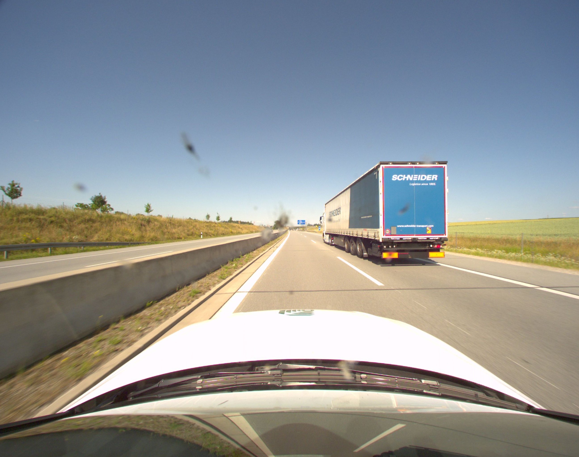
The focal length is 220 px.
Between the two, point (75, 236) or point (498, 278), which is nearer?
point (498, 278)

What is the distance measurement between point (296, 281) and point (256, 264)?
381cm

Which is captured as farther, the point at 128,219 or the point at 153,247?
the point at 128,219

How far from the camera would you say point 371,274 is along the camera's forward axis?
23.3ft

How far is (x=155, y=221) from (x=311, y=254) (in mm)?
32011

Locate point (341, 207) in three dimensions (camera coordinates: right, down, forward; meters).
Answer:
(3.24, -1.31, 14.62)

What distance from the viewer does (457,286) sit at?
18.0ft

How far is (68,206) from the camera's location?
901 inches

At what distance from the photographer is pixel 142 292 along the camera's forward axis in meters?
4.23

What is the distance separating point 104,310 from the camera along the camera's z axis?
11.0 feet

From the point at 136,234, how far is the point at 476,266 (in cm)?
3120

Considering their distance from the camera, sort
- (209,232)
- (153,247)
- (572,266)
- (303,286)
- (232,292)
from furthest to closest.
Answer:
(209,232)
(153,247)
(572,266)
(303,286)
(232,292)

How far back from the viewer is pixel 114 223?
26.3 m

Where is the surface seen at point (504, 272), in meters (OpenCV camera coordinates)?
(6.81, 1.44, 6.97)

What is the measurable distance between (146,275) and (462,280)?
7.99 m

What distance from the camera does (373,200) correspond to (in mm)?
8856

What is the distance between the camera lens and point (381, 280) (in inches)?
246

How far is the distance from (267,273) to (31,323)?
216 inches

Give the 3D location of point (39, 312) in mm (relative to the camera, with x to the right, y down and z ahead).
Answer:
(-3060, 1012, 2608)

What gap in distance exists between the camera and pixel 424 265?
857 centimetres

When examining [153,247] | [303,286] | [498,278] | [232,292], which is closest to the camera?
[232,292]

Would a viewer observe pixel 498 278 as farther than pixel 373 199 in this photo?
No

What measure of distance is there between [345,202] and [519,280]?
8635 mm
